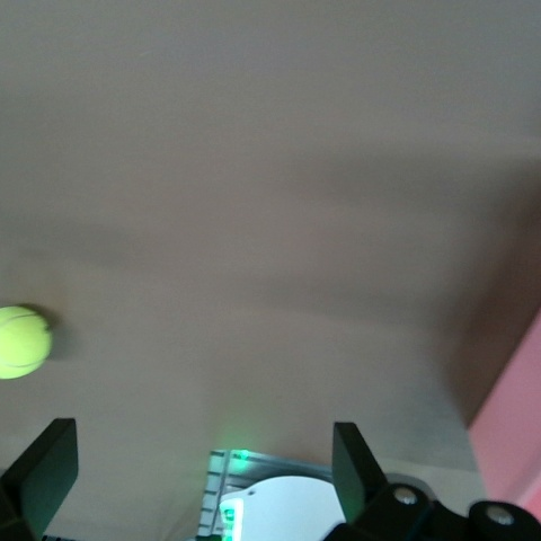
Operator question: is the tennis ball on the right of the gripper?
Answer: No.
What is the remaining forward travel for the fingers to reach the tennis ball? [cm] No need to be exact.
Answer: Looks like 21 cm.
